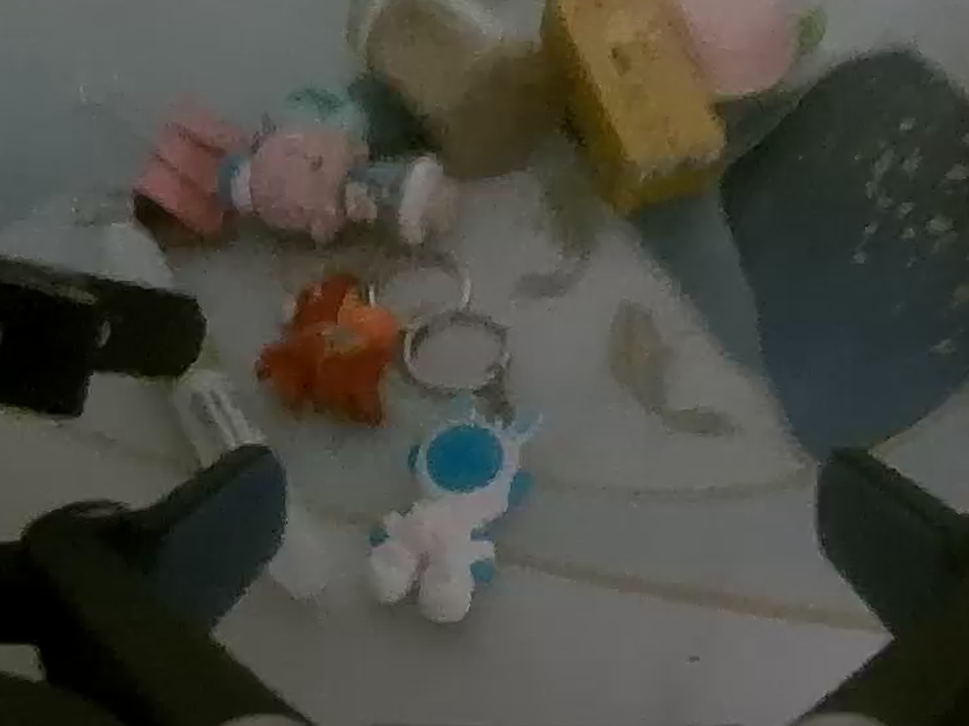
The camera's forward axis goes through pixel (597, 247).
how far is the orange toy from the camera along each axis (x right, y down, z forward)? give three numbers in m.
(-0.060, 0.031, 0.243)
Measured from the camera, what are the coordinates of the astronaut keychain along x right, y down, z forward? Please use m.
(-0.026, 0.062, 0.210)
